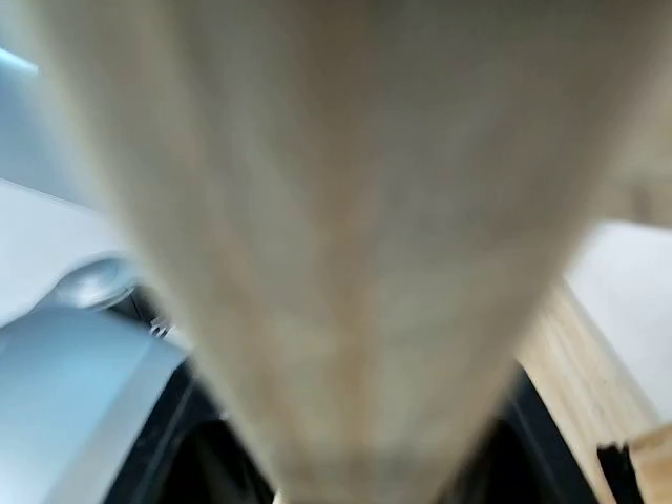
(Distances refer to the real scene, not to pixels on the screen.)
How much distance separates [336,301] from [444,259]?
0.068 ft

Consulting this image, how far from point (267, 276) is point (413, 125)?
0.115 ft

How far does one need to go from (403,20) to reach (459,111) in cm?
1.6

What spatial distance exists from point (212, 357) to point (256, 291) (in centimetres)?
1.6

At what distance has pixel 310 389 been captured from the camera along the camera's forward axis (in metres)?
0.060

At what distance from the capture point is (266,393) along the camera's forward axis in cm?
6.1

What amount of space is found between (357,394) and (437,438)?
0.017 metres

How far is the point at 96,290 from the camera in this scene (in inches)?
12.40

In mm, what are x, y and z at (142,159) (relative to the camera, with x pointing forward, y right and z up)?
(55, -35, 18)

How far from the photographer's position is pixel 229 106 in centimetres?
5.1

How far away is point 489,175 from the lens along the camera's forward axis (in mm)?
55

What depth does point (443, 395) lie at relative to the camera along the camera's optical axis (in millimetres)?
60

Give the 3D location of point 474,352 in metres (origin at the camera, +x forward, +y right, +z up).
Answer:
(0.060, 0.025, -0.017)

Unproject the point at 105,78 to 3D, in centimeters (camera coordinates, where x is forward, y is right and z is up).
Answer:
(6.5, -4.8, 3.7)

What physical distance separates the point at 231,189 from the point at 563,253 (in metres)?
0.065

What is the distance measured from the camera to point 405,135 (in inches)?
2.03

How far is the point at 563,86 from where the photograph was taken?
0.053 m

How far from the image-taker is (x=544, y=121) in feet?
0.180
